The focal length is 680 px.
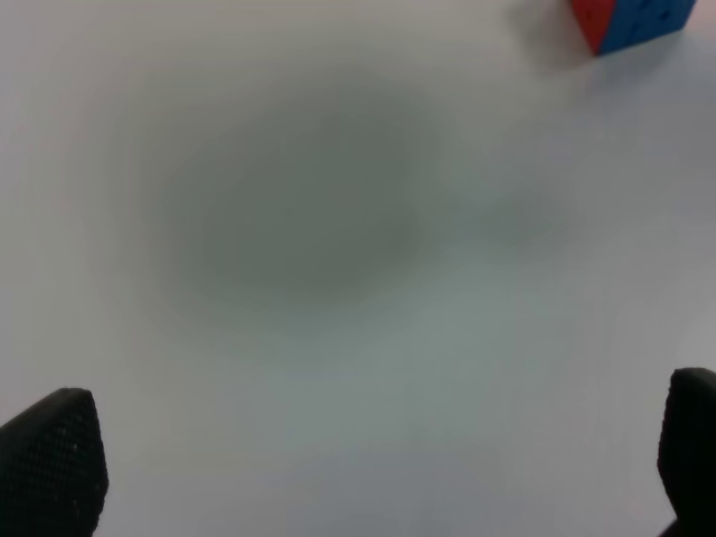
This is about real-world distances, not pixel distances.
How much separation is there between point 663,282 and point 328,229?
178 mm

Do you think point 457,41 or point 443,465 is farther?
point 457,41

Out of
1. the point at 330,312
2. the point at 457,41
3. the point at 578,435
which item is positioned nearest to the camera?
the point at 578,435

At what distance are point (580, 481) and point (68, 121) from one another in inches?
14.43

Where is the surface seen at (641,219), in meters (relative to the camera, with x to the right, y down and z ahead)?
(0.147, -0.026, 0.361)

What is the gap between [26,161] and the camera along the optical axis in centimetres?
43.3

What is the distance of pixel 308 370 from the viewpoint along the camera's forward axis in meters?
0.36

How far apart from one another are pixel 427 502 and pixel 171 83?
0.975 feet

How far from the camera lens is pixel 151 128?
1.403 feet

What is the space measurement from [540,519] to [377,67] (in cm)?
27.0

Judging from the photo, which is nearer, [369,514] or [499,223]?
[369,514]

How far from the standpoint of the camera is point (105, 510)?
348 mm

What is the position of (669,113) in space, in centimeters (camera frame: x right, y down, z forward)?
(17.0, -8.6, 38.1)

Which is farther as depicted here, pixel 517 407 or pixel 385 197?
pixel 385 197

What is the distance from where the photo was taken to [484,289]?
360 millimetres

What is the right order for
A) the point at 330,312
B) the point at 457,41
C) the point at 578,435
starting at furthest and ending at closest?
the point at 457,41, the point at 330,312, the point at 578,435

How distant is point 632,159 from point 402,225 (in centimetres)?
13.0

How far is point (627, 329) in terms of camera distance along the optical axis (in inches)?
13.47

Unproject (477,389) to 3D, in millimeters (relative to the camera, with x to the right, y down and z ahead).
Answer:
(58, 60, 342)

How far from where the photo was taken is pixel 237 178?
40.6cm

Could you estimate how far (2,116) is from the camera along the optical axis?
17.61 inches

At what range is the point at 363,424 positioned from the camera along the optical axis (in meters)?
0.34

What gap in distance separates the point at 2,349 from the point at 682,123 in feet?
1.31
